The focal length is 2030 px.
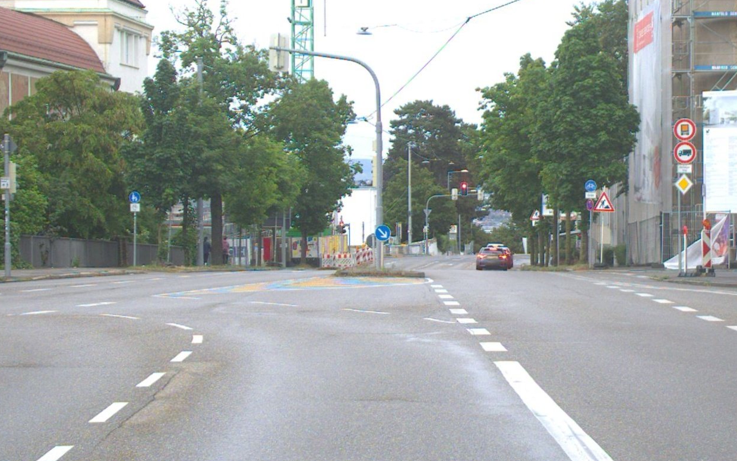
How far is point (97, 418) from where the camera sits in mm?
15089

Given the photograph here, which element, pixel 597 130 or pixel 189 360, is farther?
pixel 597 130

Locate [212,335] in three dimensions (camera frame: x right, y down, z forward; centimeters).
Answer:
(-188, 126, 2464)

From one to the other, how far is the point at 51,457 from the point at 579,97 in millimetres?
64430

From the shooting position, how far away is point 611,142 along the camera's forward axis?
7552 centimetres

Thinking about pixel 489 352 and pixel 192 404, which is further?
pixel 489 352

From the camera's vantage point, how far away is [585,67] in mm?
77171

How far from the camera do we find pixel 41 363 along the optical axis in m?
20.6

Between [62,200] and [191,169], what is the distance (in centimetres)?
1017

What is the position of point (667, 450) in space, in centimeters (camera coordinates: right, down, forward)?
(193, 141, 1309)

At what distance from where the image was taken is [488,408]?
16.0 metres

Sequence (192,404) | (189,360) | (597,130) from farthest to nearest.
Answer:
(597,130) > (189,360) > (192,404)

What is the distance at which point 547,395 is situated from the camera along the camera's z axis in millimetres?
16835

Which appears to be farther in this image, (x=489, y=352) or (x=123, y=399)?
(x=489, y=352)

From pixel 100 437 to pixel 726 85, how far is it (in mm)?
65781

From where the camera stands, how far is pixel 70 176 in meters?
79.9

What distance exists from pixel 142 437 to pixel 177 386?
408 cm

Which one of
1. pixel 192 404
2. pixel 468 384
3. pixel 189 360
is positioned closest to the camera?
pixel 192 404

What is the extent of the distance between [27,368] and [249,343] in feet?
12.7

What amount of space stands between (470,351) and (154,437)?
923 centimetres

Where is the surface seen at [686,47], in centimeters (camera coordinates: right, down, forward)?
(1188, -678, 7568)

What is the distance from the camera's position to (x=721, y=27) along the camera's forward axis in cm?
7730

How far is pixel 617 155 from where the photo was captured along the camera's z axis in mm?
75662
